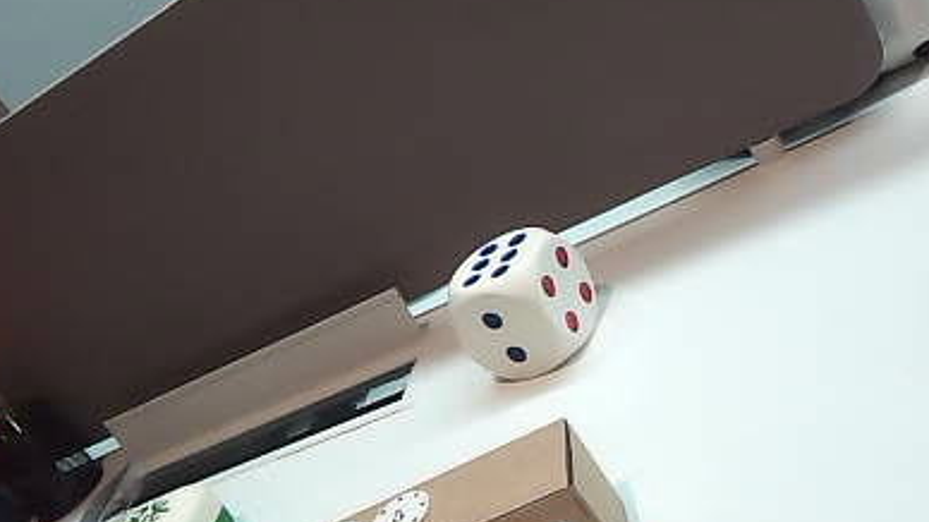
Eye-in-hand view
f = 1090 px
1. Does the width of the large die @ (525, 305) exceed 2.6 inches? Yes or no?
yes
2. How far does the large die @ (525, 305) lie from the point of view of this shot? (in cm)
around 74.8 centimetres
